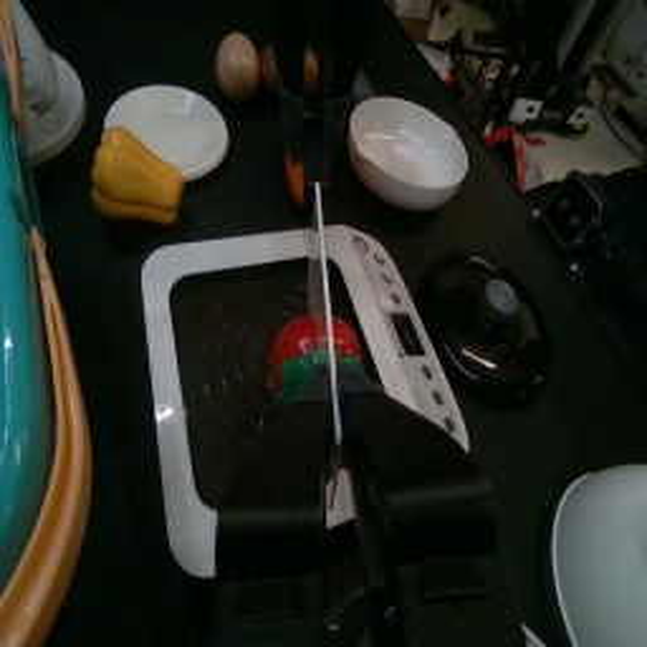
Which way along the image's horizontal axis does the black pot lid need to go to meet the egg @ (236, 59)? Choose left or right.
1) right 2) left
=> 2
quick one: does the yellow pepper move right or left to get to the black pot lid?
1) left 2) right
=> 2
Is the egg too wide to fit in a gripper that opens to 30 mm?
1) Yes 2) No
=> 1
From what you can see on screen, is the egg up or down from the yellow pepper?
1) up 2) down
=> 1
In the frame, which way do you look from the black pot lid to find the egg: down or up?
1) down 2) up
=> 2
